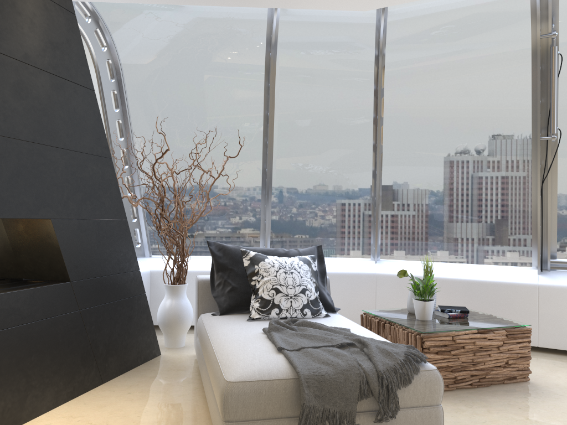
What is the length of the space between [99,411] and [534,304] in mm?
3773

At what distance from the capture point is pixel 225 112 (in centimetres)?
525

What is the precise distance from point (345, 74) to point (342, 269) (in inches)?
82.0

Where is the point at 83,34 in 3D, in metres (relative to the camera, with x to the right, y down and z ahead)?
(-1.87, -1.67, 4.59)

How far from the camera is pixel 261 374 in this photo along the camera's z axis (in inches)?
93.7

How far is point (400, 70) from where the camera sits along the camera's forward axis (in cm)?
509

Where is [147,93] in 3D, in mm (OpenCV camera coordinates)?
(-1426, -1246, 5151)

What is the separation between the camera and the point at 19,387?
2.74 meters

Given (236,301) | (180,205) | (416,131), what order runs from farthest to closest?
(416,131) > (180,205) > (236,301)

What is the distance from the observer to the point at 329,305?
389 centimetres

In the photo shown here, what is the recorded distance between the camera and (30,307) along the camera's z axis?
2.81 m

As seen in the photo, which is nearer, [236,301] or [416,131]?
[236,301]

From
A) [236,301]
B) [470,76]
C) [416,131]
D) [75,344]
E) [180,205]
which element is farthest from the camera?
[416,131]

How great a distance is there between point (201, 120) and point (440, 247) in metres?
2.94

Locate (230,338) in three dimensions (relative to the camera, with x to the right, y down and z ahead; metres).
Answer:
(-0.32, 0.77, 3.01)

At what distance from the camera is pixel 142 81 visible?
5.11 metres

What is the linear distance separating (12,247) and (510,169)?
14.4 ft

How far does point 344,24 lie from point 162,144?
7.41ft

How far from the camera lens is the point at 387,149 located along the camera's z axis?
5.38 meters

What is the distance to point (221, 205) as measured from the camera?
5.53m

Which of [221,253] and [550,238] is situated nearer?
[221,253]

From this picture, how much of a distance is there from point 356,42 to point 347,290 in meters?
2.58
